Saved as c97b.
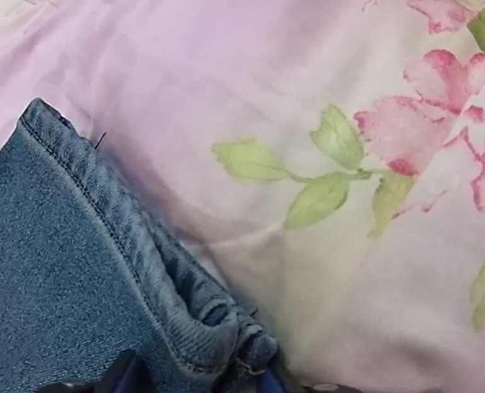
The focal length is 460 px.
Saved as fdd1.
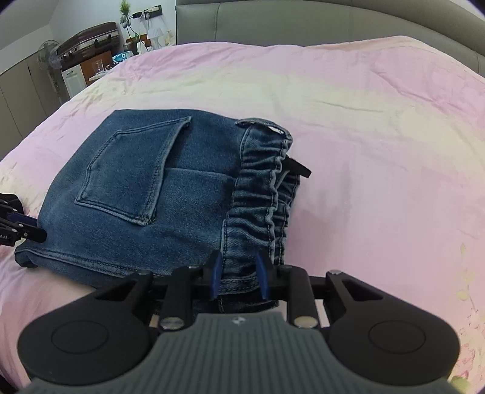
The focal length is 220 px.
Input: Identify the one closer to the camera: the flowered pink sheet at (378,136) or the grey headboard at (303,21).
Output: The flowered pink sheet
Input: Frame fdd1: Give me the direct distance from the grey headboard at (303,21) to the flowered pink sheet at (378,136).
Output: About 74.0 centimeters
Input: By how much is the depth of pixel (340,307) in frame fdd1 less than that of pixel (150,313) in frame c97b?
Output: 6.8 centimeters
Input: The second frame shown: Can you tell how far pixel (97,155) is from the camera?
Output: About 24.2 centimeters
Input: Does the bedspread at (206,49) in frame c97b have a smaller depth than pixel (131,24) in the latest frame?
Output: Yes
